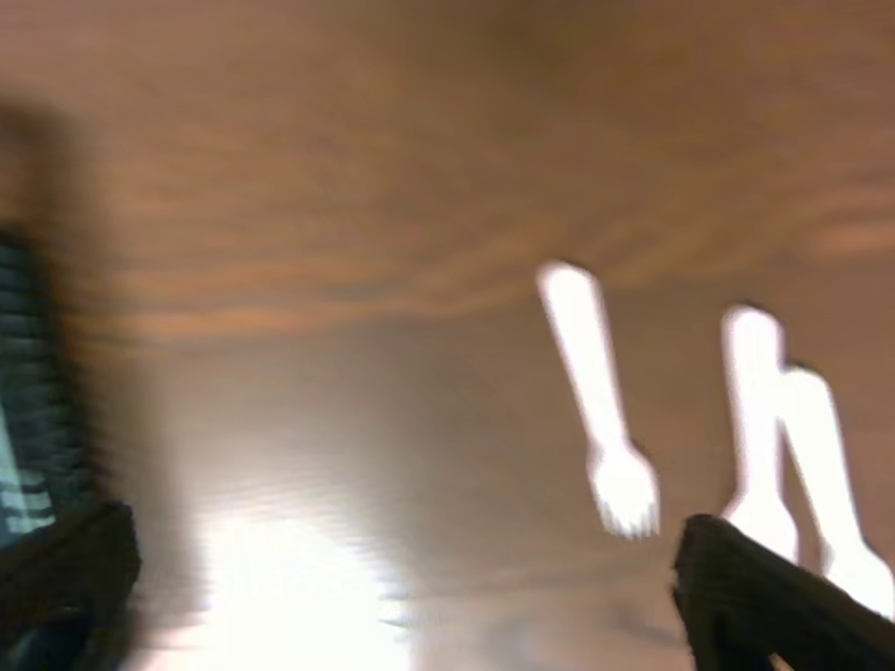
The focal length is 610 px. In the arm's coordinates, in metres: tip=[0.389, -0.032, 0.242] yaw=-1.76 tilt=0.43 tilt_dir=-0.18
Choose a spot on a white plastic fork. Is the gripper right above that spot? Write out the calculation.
White plastic fork: pixel (623, 483)
Going straight down, the gripper lands at: (405, 396)
Gap right in the picture ≈ 0.126 m
Gap up in the picture ≈ -0.050 m
Picture right, in the arm's axes = (cos(yaw), sin(yaw)) = (cos(-1.76), sin(-1.76)) = (-0.188, -0.982)
Picture up, in the arm's axes = (-sin(yaw), cos(yaw)) = (0.982, -0.188)
Move = gap right × picture right + gap up × picture up = 0.126 × (-0.188, -0.982) + (-0.050) × (0.982, -0.188) = (-0.073, -0.114) m
New position = tip + move = (0.389, -0.032) + (-0.073, -0.114) = (0.316, -0.146) m
Length of the move = √((-0.073)² + (-0.114)²) = 0.135 m
Lined up (within 0.02 m)? 0.135 ≥ 0.02, so no
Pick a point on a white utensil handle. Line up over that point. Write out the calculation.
White utensil handle: pixel (575, 304)
Going straight down, the gripper lands at: (405, 396)
Gap right in the picture ≈ 0.097 m
Gap up in the picture ≈ 0.053 m
Picture right, in the arm's axes = (cos(yaw), sin(yaw)) = (cos(-1.76), sin(-1.76)) = (-0.188, -0.982)
Picture up, in the arm's axes = (-sin(yaw), cos(yaw)) = (0.982, -0.188)
Move = gap right × picture right + gap up × picture up = 0.097 × (-0.188, -0.982) + 0.053 × (0.982, -0.188) = (0.034, -0.105) m
New position = tip + move = (0.389, -0.032) + (0.034, -0.105) = (0.423, -0.137) m
Length of the move = √(0.034² + (-0.105)²) = 0.110 m
Already lined up (within 0.02 m)? 0.110 ≥ 0.02, so no
